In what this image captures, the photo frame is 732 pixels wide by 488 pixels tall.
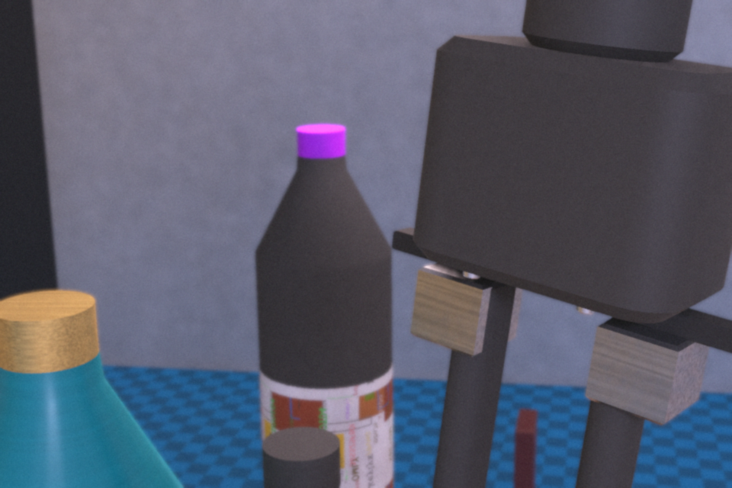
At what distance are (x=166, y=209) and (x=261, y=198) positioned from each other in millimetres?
315

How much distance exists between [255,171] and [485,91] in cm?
302.0

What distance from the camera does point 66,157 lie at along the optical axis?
3.334 metres

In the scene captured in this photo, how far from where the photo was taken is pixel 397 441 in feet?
9.561

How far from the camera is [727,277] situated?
3.125 meters

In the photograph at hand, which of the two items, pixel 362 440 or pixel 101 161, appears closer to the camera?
pixel 362 440

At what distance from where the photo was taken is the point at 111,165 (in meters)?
3.319

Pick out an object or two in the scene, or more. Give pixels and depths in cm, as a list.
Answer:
- bottle (328,313): 63.8 cm

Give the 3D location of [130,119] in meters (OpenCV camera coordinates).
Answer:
(-0.735, -0.390, 3.271)

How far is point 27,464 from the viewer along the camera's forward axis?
11.84 inches

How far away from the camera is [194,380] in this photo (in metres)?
3.366

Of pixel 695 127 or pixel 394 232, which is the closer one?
pixel 695 127

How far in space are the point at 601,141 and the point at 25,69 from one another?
145.2 cm

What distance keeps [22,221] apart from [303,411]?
1.044 m

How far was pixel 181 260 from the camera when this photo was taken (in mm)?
3366

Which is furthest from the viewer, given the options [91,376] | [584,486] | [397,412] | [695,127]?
[397,412]

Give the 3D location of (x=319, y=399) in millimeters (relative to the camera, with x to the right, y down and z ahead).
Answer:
(-29, 97, 652)

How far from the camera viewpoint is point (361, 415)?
0.662 metres
